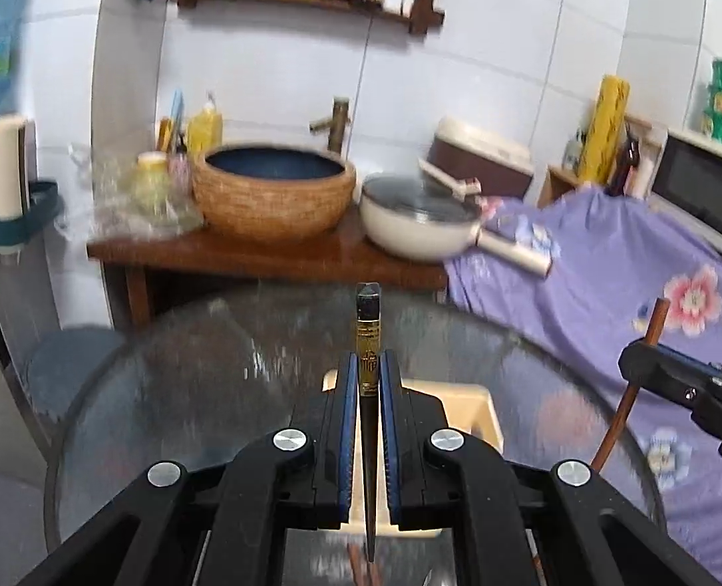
**Where along the depth axis is pixel (219, 276), counting from the camera? (in centimetres)**
90.1

**please estimate depth for pixel (522, 189)
(in centimetres)**
104.6

**Is pixel (563, 288) out past 200 cm from the camera? True or false?**
false

**Please tell me whether pixel (201, 387) or pixel (121, 211) is farther from the camera.**
pixel (121, 211)

**Can you tell how far pixel (540, 277) is from the camera? (in centimetres)**
82.9

